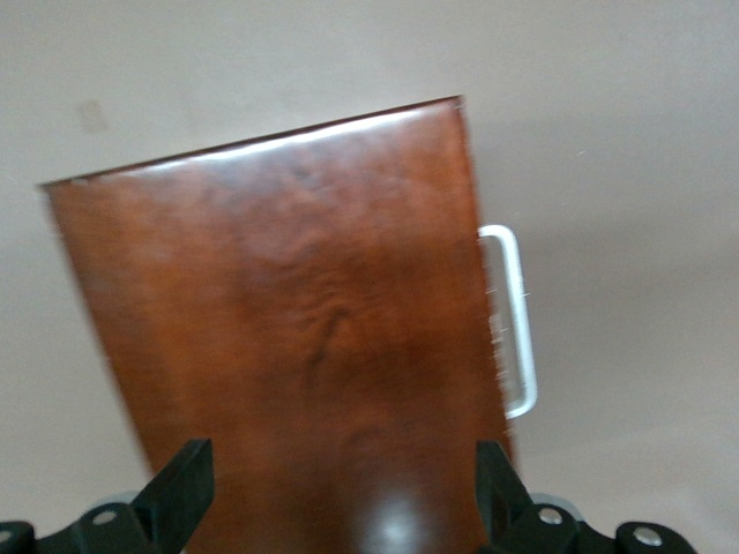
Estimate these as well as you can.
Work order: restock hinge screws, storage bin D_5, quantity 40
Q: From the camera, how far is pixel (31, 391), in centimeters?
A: 50.9 cm
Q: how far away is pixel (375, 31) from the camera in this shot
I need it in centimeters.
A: 44.5 cm
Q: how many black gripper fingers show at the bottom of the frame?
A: There are two black gripper fingers.
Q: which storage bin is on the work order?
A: The storage bin is D_5.
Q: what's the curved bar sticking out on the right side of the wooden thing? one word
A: Handle
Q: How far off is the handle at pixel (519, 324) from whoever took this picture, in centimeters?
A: 52.0 cm
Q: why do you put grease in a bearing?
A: Grease cuts friction and wear between the moving parts.
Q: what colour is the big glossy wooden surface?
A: Reddish brown
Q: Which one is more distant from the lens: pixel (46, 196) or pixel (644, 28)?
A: pixel (644, 28)
